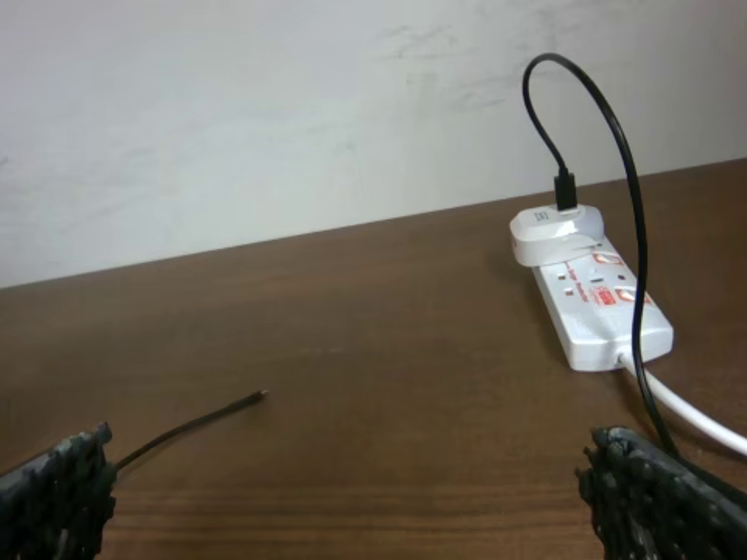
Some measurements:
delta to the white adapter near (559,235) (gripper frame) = Right 16.0 cm; down 6.2 cm; forward 30.2 cm.
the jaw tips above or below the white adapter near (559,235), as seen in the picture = Below.
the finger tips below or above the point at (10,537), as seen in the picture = Above.
